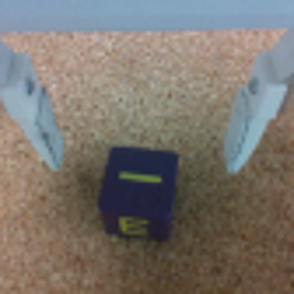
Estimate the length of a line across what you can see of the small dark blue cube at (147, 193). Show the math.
Physical size ≈ 3.3 cm
Opposite edges: (104, 189), (173, 196)
Size in the image = √((173 - 104)² + (196 - 189)²) = 69 px
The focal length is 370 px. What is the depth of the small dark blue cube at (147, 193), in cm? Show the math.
Distance from the camera = focal length × physical size / size in the image = 370 × 3.3 / 69 = 17.7 cm
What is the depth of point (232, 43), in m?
0.272
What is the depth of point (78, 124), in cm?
23.5
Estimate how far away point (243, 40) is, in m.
0.274
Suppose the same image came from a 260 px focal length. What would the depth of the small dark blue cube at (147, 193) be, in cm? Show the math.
Distance from the camera = focal length × physical size / size in the image = 260 × 3.3 / 69 = 12.4 cm
